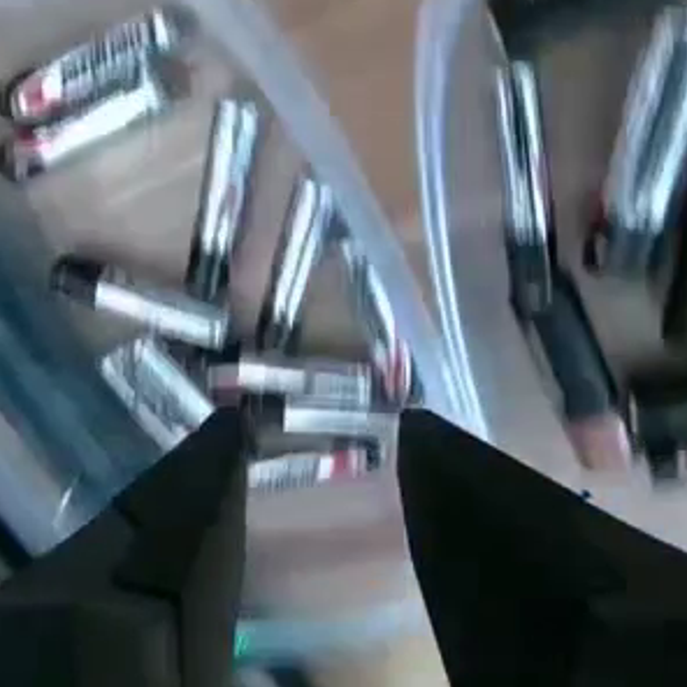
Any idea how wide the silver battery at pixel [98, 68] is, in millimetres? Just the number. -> 11
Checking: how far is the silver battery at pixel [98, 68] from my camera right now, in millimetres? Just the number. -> 148
